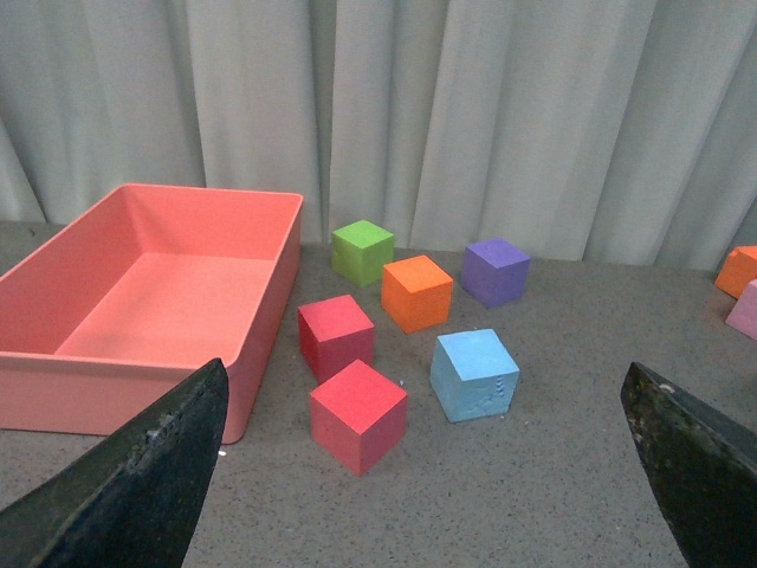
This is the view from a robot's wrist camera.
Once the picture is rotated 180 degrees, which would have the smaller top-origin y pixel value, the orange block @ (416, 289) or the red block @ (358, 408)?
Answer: the red block
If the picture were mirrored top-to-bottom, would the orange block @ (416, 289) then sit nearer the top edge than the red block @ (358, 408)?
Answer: no
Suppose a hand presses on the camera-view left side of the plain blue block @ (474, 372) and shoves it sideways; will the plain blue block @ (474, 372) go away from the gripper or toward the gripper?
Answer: away from the gripper
